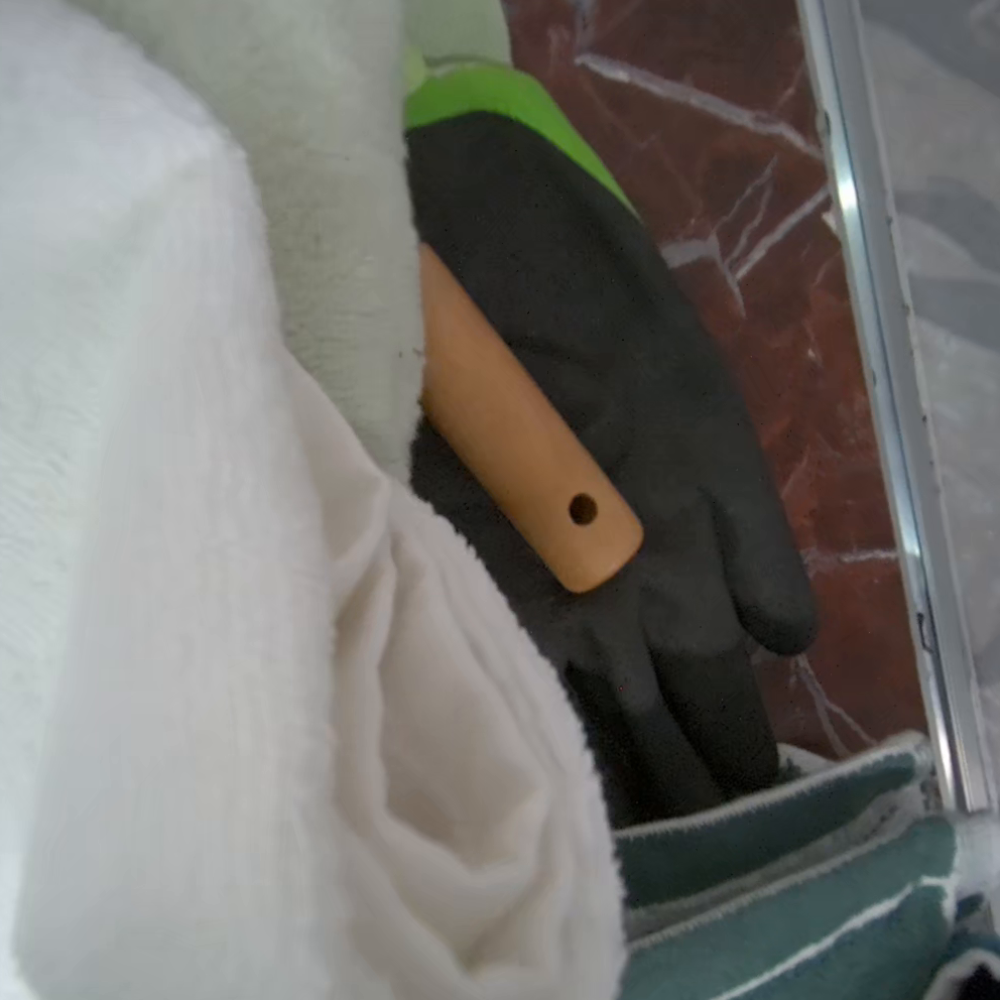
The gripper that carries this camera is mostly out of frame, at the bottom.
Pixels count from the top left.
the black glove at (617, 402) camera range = 6.9 inches.
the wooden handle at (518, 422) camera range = 6.1 inches.
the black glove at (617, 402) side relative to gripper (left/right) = Right.
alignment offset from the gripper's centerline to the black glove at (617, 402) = Right: 1.8 inches, up: 2.0 inches.
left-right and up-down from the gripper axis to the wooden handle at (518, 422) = Right: 0.7 inches, up: 2.0 inches.
